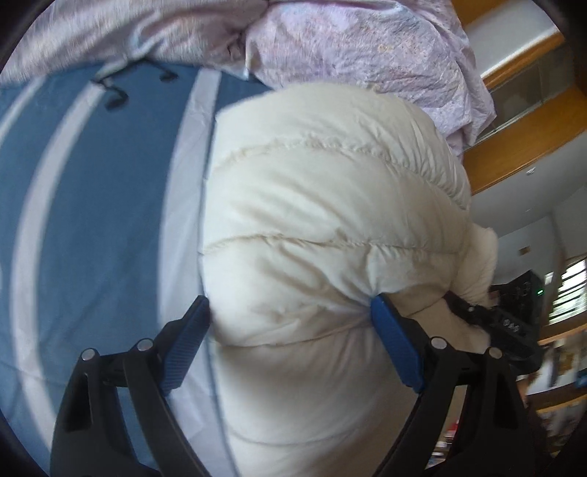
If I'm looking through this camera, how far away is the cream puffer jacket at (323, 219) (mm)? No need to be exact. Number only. 95
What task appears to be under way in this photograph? Handling or folding a puffer jacket
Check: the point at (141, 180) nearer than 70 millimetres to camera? Nope.
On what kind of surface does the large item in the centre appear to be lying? On a blue surface with pale stripes
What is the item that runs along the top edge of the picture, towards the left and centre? It is a crumpled, shiny piece of pale lavender fabric.
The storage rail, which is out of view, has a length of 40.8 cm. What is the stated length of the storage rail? The stated length of the storage rail is 40.8 cm.
